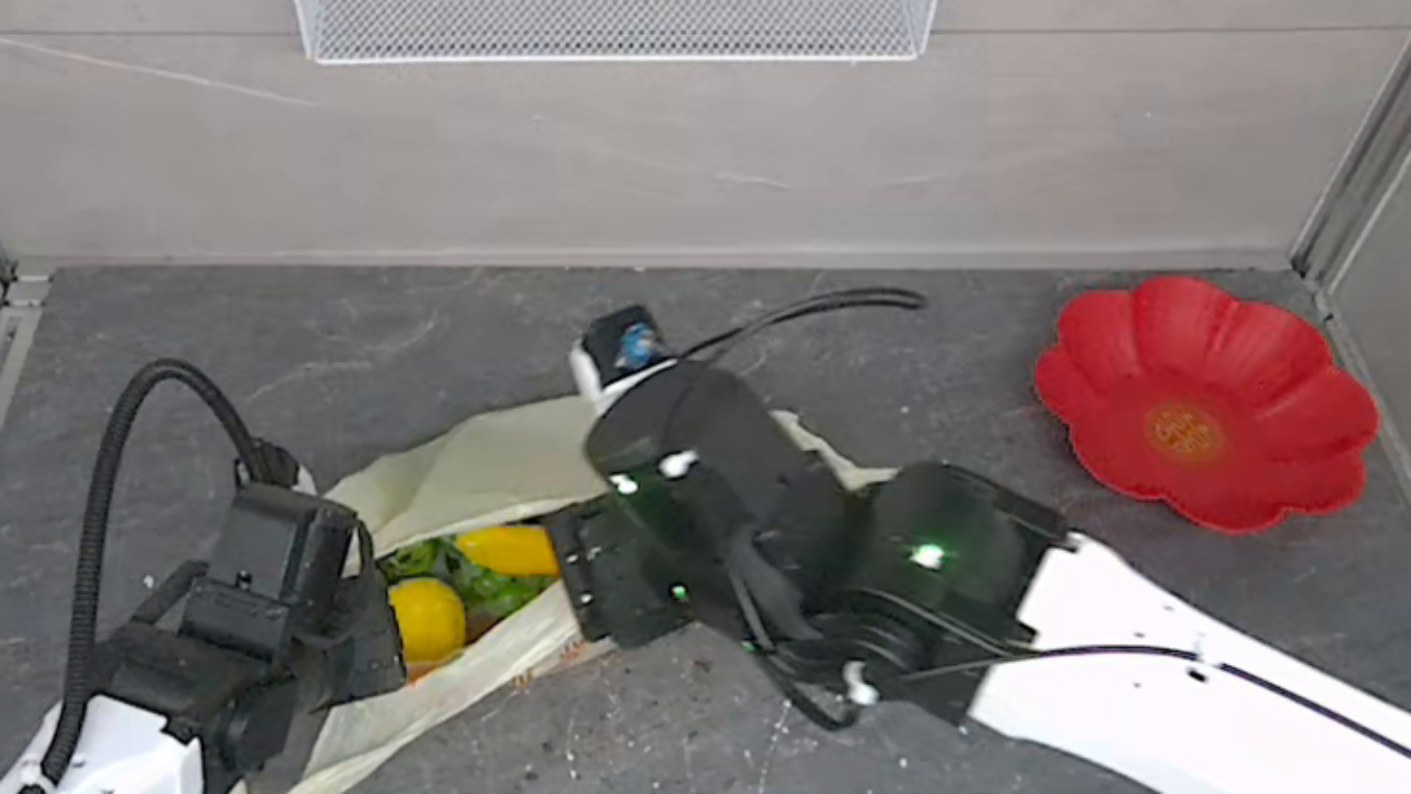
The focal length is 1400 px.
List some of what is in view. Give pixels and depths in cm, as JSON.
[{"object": "red flower-shaped plate", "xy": [1191, 394], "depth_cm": 114.5}]
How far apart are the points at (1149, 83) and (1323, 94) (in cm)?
14.5
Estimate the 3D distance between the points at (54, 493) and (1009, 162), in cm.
82.7
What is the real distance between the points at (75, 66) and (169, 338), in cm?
23.4
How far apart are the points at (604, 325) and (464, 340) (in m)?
0.572
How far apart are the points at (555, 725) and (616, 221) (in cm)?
47.6
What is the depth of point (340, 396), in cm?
114.4
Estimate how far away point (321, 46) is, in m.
0.971
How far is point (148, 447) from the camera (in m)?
1.110
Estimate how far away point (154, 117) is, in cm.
115.3
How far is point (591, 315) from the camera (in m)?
1.203
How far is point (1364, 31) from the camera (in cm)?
109.2
